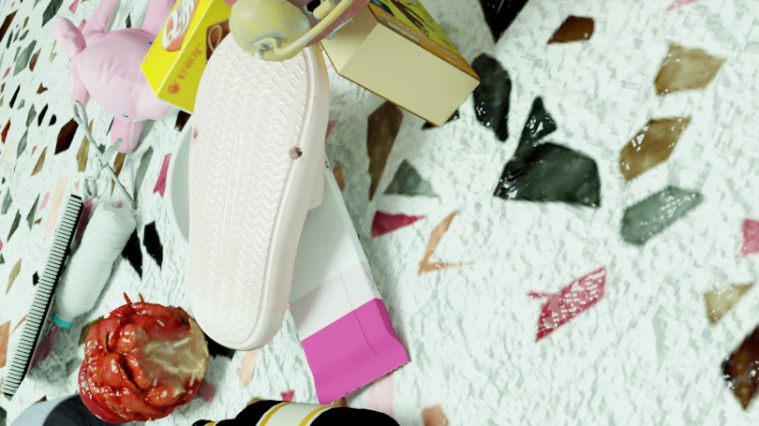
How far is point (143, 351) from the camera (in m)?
0.64
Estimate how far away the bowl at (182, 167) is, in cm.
65.9
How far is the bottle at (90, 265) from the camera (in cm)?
88.0
